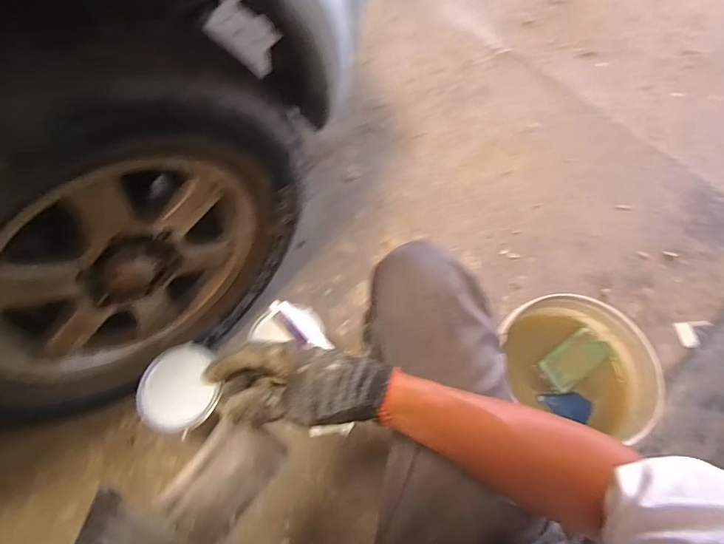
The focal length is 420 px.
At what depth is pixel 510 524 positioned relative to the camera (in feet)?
1.358

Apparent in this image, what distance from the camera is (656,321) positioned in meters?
0.971

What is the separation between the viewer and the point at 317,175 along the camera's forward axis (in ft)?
3.637

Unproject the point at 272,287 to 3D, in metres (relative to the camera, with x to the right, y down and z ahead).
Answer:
(-0.204, 0.035, 0.969)

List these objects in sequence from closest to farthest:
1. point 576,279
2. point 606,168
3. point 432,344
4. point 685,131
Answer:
point 432,344 < point 576,279 < point 606,168 < point 685,131

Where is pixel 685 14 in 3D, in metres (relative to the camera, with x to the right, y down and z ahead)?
(1.228, -0.976, 1.604)

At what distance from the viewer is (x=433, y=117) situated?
4.088ft

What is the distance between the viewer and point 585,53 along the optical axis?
1.436 meters

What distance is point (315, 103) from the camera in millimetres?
719

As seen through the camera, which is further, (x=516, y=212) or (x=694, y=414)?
(x=516, y=212)

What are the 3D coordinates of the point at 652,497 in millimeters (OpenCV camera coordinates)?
(200, 155, 291)

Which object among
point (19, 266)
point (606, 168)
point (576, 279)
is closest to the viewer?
point (19, 266)

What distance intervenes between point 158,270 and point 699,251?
48.09 inches

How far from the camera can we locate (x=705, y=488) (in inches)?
11.14

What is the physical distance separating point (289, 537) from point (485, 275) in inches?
26.93

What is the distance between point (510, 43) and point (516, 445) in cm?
156.3

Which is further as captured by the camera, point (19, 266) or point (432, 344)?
point (19, 266)

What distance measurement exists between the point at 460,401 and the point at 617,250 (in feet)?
2.996

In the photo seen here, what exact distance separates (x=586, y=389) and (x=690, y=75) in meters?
1.300

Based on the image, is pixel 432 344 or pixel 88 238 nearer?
pixel 432 344

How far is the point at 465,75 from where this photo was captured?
132.3 centimetres

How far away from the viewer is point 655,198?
1.117m

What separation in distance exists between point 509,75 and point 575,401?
3.304 ft
